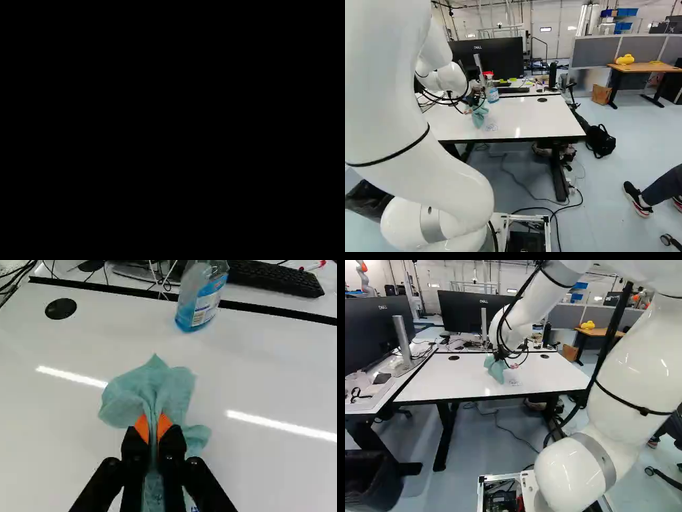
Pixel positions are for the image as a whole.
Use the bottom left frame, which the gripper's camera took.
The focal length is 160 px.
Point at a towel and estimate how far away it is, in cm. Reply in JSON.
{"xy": [155, 388], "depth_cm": 18.3}
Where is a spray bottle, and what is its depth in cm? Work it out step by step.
Position in the image: (203, 286)
Endpoints: (183, 271), (224, 285)
Size in pixels = √((224 − 183)² + (285 − 271)²) = 43 px
Actual size ≈ 8.7 cm
Distance from the camera = focal length × actual size / size in pixels = 160 × 8.7 / 43 = 32.4 cm
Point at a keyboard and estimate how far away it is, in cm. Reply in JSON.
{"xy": [273, 277], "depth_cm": 43.2}
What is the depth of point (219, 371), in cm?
34.5
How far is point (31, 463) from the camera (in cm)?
27.0
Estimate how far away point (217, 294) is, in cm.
33.1
